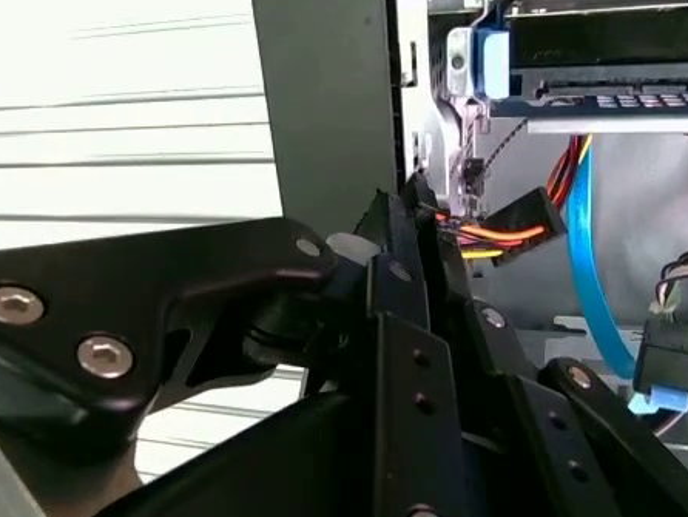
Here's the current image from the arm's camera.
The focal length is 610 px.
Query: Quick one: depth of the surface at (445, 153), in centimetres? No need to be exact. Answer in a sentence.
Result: The depth of the surface at (445, 153) is 17 cm.
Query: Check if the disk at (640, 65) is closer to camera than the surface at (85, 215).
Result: Yes
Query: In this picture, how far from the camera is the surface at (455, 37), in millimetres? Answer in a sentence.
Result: From where the picture was taken, the surface at (455, 37) is about 159 mm away.
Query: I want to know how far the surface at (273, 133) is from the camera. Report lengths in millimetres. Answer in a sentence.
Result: From where the picture was taken, the surface at (273, 133) is about 171 mm away.
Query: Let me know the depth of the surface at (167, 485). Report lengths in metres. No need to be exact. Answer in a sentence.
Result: The surface at (167, 485) has a depth from the camera of 0.06 m.
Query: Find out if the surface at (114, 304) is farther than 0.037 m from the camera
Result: Yes
